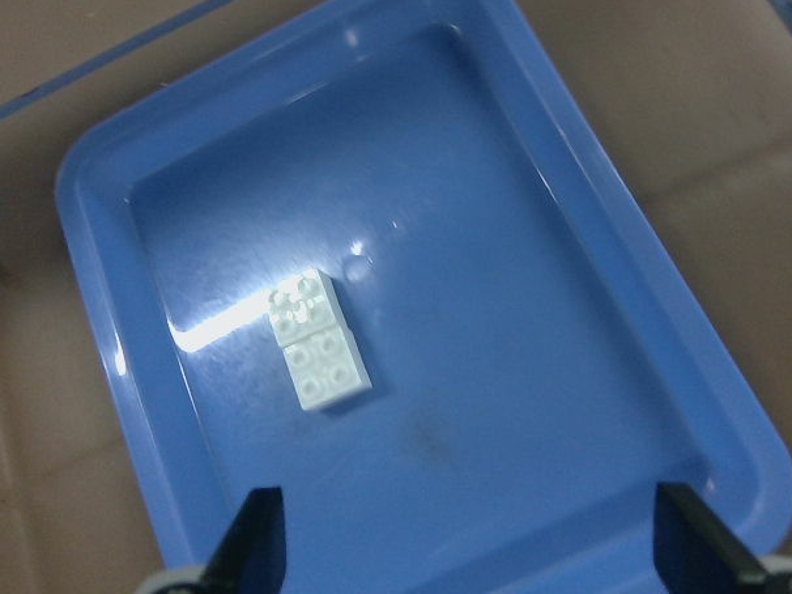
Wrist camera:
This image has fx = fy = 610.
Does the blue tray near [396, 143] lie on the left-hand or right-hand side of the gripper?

Left, judging by the image.

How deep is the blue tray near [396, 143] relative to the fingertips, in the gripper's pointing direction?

Something like 188 millimetres.

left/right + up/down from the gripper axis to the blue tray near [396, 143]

Move 26 millimetres to the left and 113 millimetres up.

